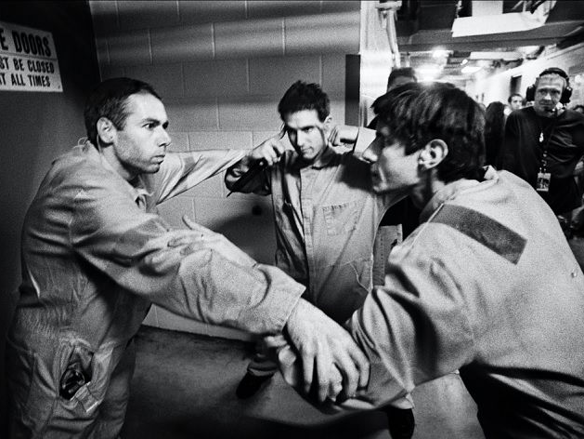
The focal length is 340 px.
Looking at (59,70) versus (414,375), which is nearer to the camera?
(414,375)

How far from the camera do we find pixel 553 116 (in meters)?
3.35

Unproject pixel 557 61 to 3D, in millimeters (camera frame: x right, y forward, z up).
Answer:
(6517, 8424, 3863)

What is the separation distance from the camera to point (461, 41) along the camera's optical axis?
8.11 meters

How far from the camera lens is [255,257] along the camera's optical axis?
268 centimetres

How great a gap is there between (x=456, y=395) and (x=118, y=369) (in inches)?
81.3

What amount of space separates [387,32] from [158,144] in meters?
4.01

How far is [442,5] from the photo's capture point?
19.2 feet

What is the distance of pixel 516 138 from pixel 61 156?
3920 mm

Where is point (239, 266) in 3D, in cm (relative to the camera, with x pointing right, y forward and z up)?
(-16, 103, -14)

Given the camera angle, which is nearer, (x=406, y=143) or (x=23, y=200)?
(x=406, y=143)

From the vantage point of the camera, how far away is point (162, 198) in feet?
6.40

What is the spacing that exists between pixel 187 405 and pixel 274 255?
1.17 meters

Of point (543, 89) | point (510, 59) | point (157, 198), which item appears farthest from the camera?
point (510, 59)

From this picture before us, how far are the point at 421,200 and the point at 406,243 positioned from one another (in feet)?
1.45

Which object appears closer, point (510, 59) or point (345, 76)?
point (345, 76)

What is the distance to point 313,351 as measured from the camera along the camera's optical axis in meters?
0.92

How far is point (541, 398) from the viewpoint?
0.89 metres

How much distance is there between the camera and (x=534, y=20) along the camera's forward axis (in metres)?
6.97

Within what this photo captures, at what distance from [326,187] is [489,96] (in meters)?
16.6

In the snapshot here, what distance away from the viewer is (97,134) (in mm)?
1428

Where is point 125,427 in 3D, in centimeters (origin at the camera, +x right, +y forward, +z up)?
(-101, 206, -126)

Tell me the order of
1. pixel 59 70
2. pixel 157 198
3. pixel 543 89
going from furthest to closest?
pixel 543 89 > pixel 59 70 > pixel 157 198
